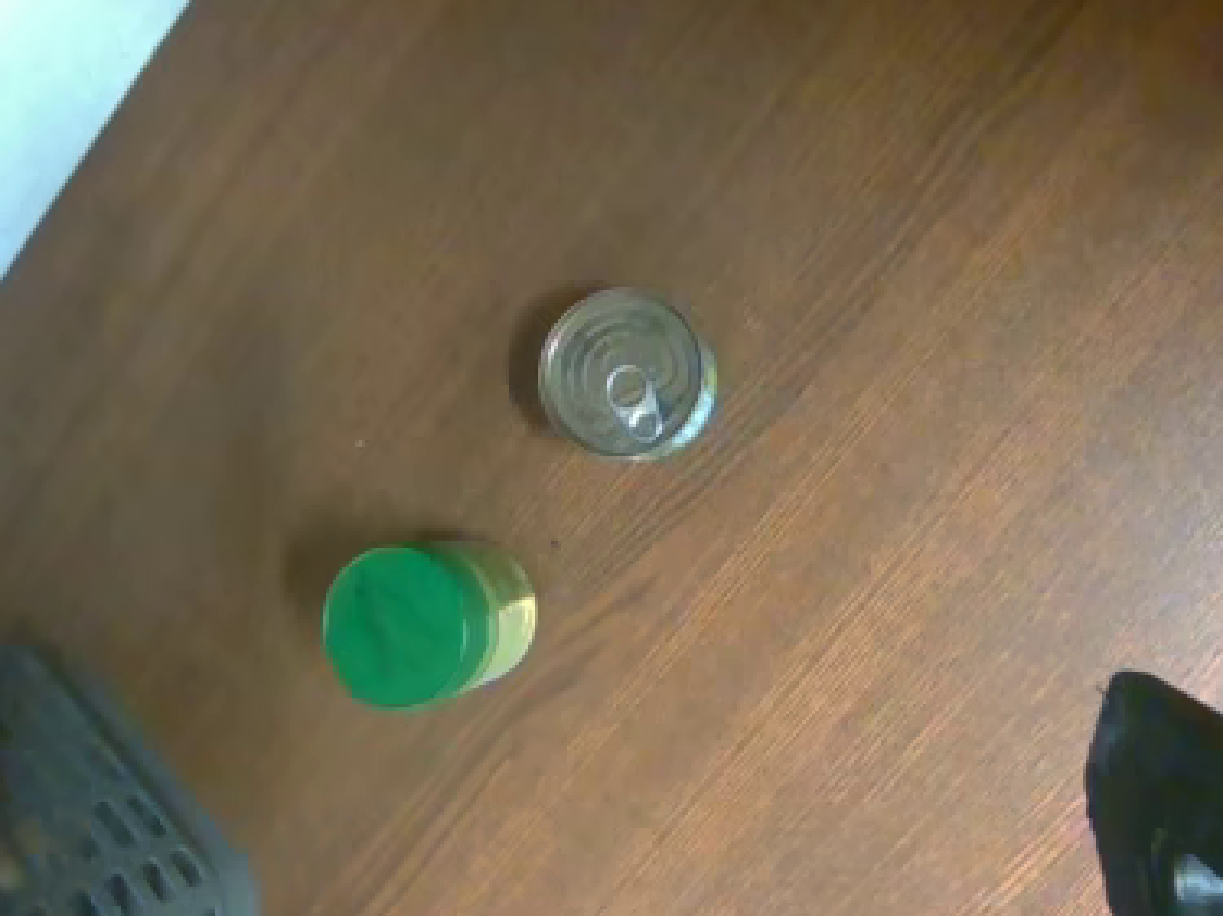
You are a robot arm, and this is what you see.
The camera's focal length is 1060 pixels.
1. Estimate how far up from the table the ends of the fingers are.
roughly 38.5 centimeters
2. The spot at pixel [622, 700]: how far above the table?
roughly 0.0 centimeters
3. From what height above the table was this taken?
roughly 47.8 centimeters
